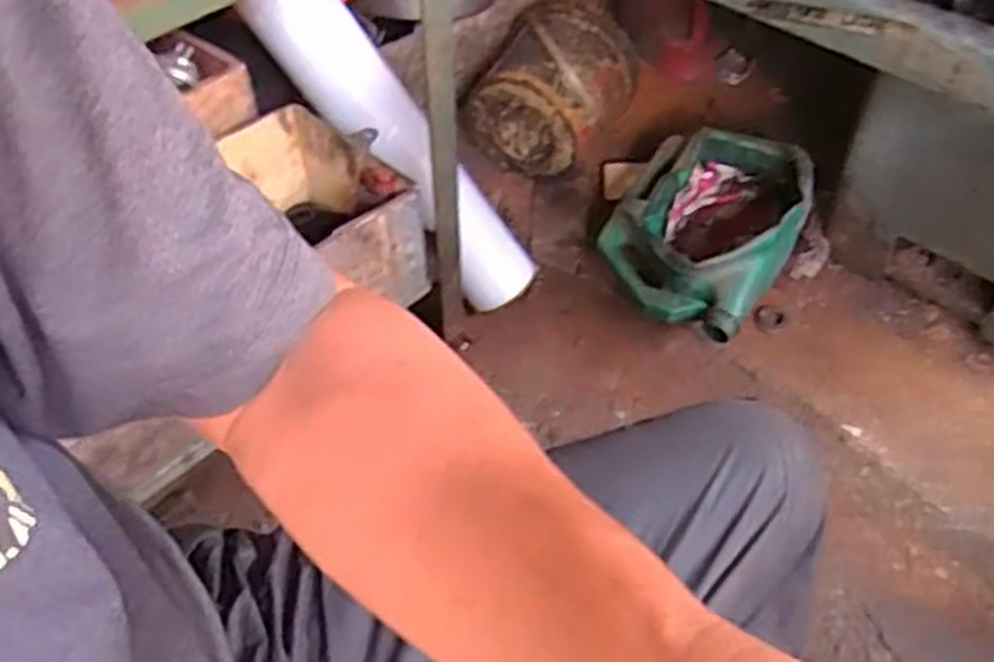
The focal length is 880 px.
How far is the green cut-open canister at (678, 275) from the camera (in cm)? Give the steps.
Endpoints: (781, 142), (652, 318)
Real size ≈ 28.7 cm
Apparent size = √((781 - 652)² + (318 - 142)²) = 218 px
Depth = focal length · real size / apparent size = 880 · 28.7 / 218 = 115.9 cm
